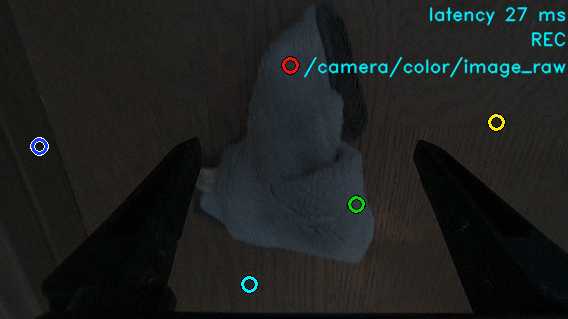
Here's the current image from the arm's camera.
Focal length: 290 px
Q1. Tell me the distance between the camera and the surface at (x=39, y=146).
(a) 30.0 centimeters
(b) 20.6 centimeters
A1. b

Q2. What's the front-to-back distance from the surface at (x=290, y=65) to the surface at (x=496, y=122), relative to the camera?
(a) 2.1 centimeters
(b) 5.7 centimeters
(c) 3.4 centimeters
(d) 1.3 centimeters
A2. b

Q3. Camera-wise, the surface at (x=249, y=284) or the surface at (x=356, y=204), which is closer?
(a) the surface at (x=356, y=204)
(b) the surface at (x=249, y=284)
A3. a

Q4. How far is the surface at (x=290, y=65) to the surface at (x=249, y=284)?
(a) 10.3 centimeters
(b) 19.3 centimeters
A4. b

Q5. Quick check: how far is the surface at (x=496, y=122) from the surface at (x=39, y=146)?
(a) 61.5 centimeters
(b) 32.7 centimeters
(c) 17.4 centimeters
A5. b

